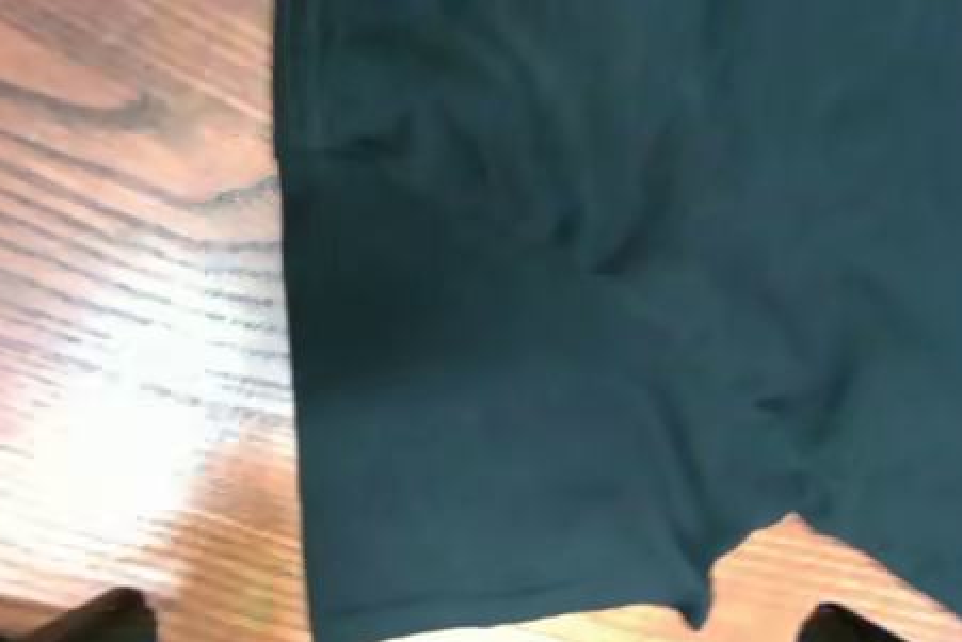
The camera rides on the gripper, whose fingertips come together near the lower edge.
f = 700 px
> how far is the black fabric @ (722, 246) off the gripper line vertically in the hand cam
Up by 18 millimetres
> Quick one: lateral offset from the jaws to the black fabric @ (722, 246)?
Right by 73 millimetres
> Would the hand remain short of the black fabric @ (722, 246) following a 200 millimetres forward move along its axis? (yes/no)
No
